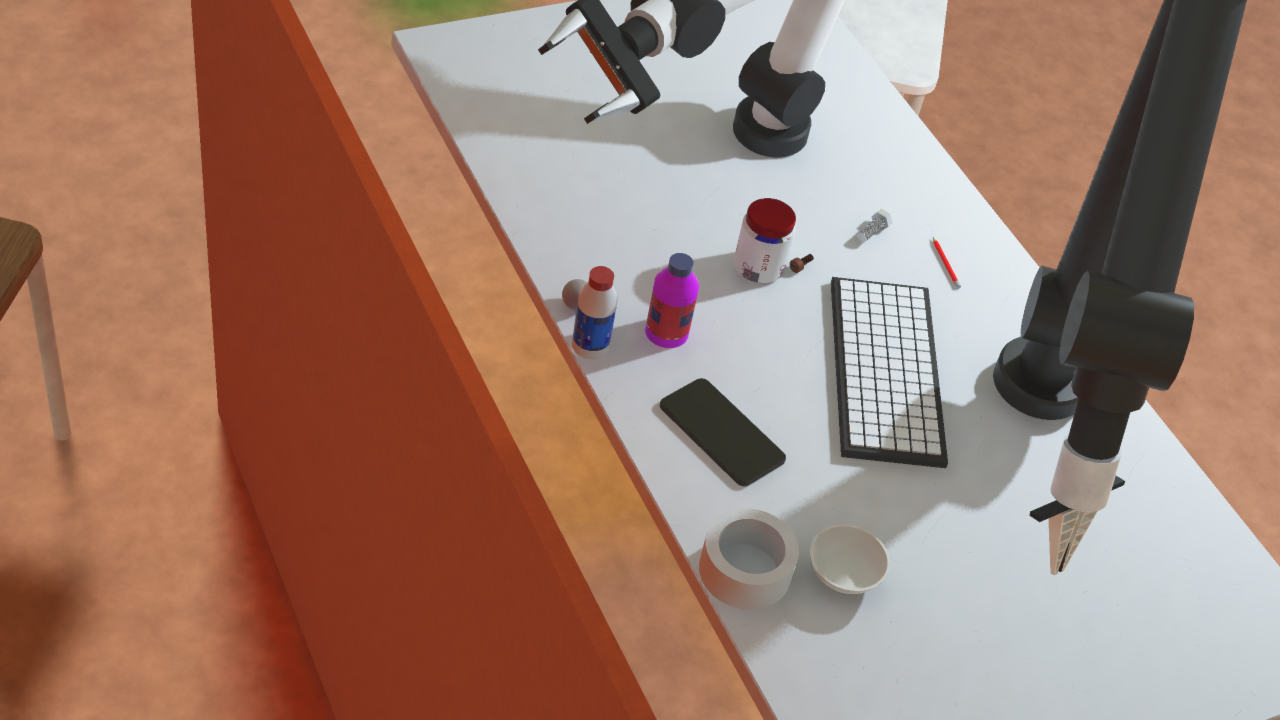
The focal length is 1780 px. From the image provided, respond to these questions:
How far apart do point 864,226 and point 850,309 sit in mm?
185

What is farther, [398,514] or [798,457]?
[798,457]

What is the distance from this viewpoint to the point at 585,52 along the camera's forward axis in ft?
8.625

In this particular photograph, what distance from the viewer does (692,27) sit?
7.326ft

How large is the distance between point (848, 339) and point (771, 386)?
128mm

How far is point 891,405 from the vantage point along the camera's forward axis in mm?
2212

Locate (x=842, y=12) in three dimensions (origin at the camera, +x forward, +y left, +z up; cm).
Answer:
(330.3, -37.5, 64.3)

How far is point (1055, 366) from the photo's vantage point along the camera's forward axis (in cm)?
220.8

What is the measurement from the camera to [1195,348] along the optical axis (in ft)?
11.446

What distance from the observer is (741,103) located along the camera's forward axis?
8.333 ft

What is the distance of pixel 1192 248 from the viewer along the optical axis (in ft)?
12.105

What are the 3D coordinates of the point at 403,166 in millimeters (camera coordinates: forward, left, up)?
(3546, 470, 384)

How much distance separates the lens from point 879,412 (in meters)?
2.198

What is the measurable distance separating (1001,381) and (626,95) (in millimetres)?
594

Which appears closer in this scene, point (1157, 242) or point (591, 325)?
point (1157, 242)

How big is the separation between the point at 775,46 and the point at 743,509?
2.421ft

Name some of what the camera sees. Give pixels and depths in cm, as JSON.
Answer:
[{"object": "bottle", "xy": [595, 314], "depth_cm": 215.9}]

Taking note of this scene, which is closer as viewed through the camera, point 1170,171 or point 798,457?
point 1170,171
